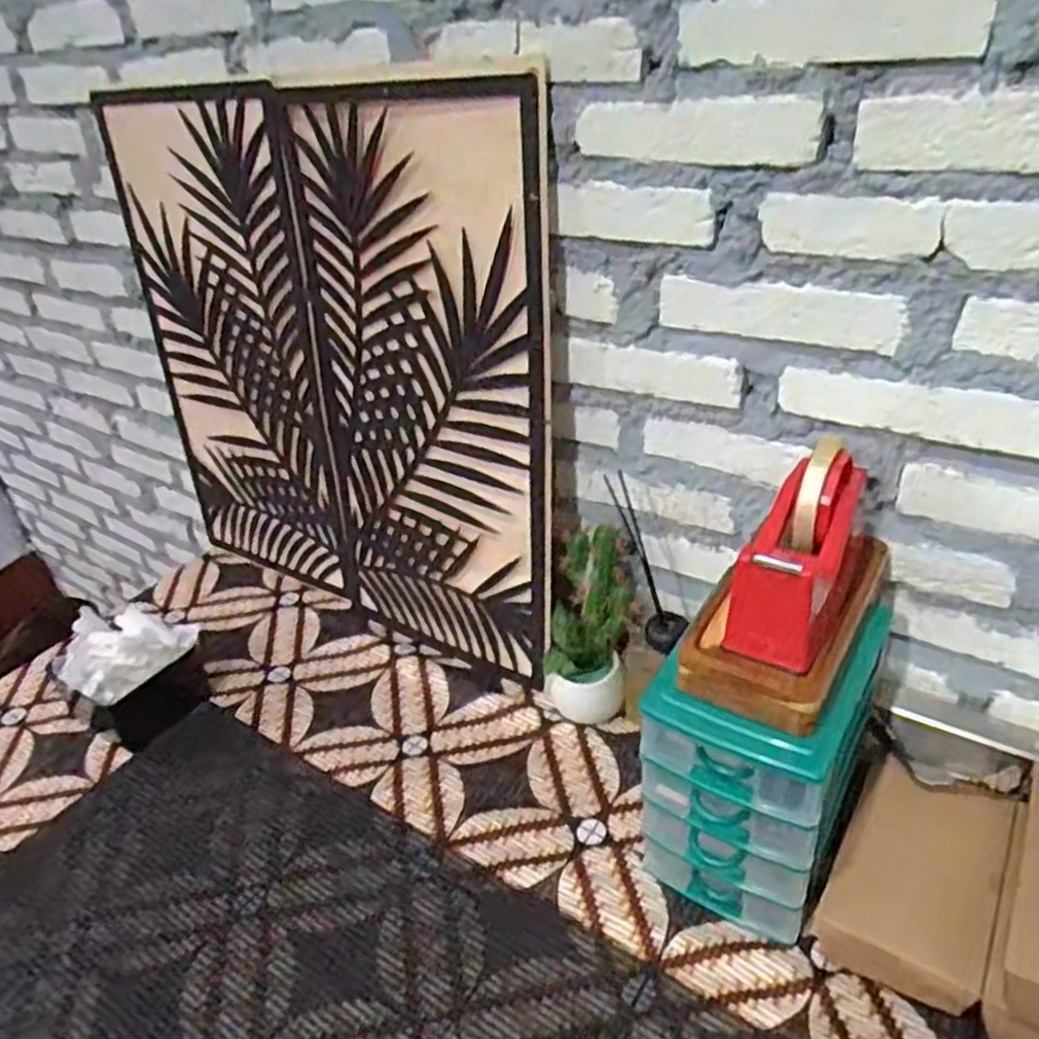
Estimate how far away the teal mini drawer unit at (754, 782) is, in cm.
62.9
